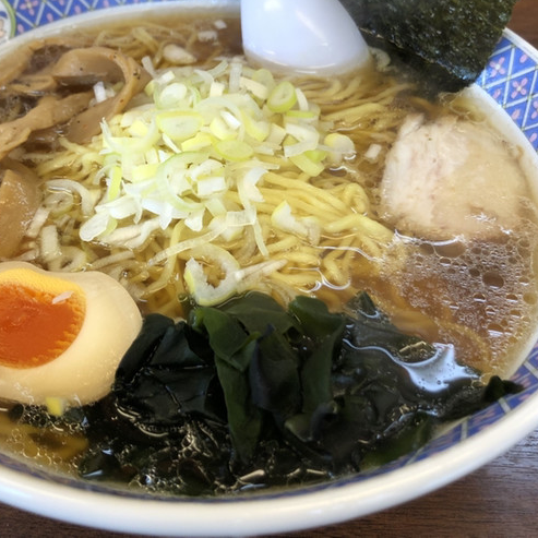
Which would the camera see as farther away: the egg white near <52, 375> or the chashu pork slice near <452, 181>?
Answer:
The chashu pork slice.
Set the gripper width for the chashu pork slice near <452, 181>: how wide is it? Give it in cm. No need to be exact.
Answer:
Approx. 4 centimeters.
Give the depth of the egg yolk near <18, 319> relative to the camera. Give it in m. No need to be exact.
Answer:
Approx. 0.22 meters.
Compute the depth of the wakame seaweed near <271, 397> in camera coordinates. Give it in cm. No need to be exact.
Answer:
Approx. 20 centimeters.
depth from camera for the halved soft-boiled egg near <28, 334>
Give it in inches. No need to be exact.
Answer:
Approx. 9 inches.
